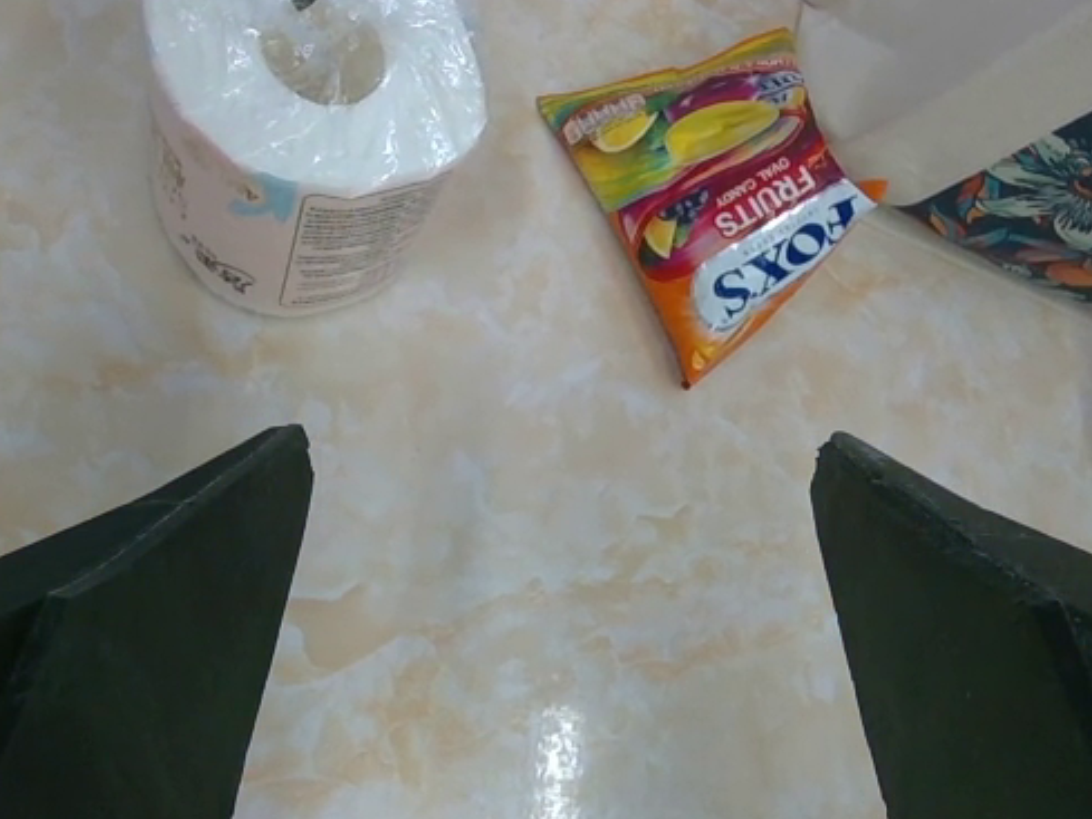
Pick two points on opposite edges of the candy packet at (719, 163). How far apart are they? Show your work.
True span ≈ 12.6 cm
Edges: (670, 70), (790, 297)
Span in the image = sqrt((790 - 670)^2 + (297 - 70)^2) = 257 px
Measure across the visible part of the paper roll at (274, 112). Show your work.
True span ≈ 10.1 cm
Edges: (154, 118), (484, 104)
Span in the image = sqrt((484 - 154)^2 + (118 - 104)^2) = 330 px
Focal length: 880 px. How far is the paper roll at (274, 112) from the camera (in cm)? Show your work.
Depth = focal length * true span / span in the image = 880 * 10.1 / 330 = 26.9 cm
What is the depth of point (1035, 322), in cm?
52.2
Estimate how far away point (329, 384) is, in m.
0.350
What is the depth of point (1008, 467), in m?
0.475
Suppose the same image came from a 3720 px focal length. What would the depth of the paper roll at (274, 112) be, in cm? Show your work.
Depth = focal length * true span / span in the image = 3720 * 10.1 / 330 = 113.9 cm
